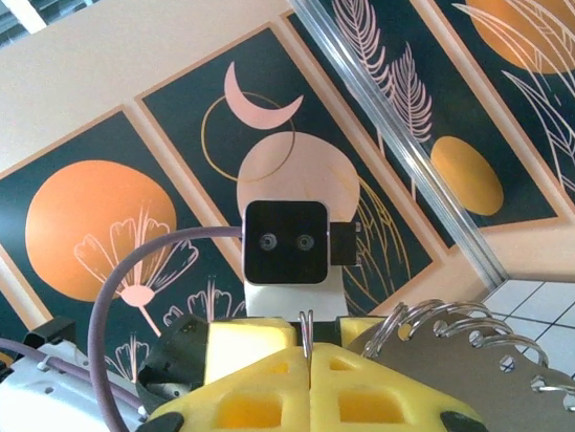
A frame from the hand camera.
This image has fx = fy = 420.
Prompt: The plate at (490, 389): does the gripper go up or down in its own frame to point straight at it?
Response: down

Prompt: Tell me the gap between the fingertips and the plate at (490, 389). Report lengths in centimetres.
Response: 6.5 centimetres

